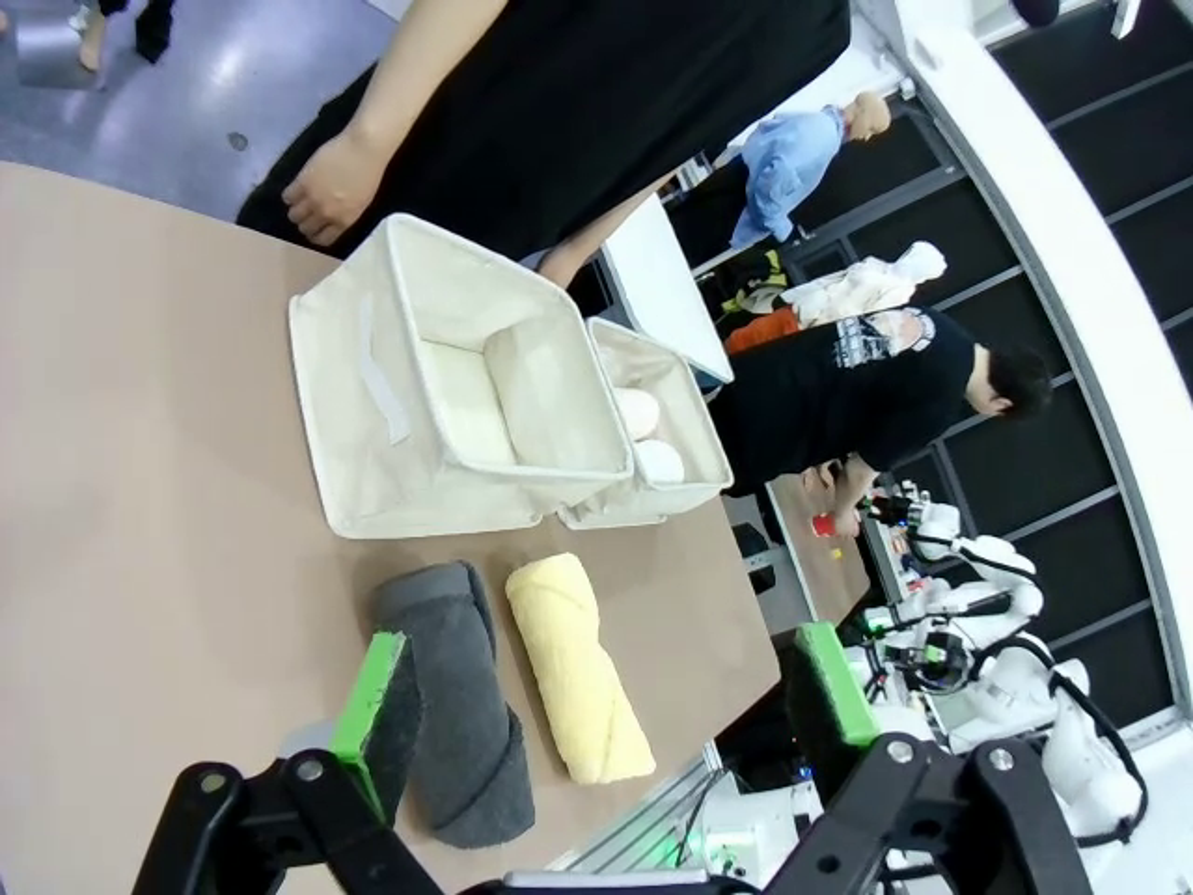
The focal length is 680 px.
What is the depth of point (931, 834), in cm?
8.9
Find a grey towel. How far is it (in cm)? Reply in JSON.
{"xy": [470, 778], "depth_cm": 41.7}
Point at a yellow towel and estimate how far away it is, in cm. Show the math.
Position in the image: (603, 744)
Edges: (539, 687), (611, 661)
Size in pixels = sqrt((611 - 539)^2 + (687 - 661)^2) = 77 px
True size: about 7.0 cm
Depth = focal length * true size / size in pixels = 680 * 7.0 / 77 = 61.8 cm
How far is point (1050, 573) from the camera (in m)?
3.740
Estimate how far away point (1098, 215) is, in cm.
374.2
